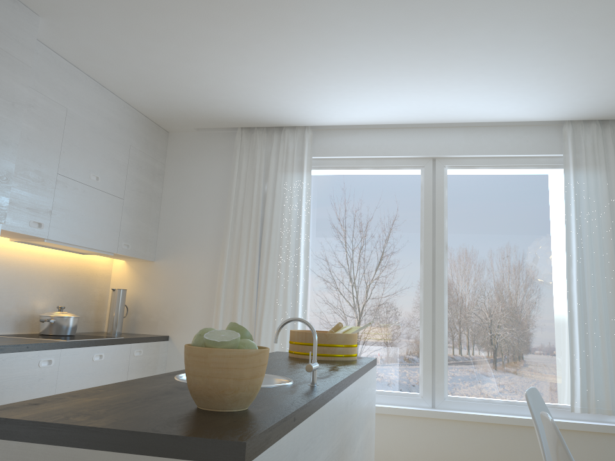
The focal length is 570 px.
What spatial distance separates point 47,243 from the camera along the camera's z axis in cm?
371

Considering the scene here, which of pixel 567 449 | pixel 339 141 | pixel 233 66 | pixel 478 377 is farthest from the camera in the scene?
pixel 339 141

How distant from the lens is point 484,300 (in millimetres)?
4340

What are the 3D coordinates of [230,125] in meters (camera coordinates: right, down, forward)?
(-0.65, -0.89, 4.74)

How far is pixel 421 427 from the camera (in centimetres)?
422

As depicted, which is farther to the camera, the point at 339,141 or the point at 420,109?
the point at 339,141

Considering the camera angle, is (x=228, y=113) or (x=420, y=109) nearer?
(x=420, y=109)

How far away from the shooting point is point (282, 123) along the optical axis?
182 inches

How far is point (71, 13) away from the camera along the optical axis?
301cm

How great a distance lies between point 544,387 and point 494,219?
1.26m

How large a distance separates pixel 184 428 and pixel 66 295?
11.8ft

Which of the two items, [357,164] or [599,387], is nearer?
[599,387]

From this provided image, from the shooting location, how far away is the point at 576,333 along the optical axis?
402cm

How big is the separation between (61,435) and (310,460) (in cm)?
70

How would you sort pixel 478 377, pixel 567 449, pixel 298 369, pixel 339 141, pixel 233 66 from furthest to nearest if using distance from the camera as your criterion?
1. pixel 339 141
2. pixel 478 377
3. pixel 233 66
4. pixel 298 369
5. pixel 567 449

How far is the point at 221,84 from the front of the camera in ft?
12.7

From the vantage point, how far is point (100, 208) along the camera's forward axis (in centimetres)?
406

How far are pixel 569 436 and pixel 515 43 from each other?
2703 mm

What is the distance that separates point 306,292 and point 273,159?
1.14 meters

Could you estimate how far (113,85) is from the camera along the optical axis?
3.99 meters

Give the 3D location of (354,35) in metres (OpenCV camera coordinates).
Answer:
(0.26, -1.08, 3.08)

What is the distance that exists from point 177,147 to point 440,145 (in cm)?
228

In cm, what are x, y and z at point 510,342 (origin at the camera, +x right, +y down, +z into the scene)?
(151, 83, 426)
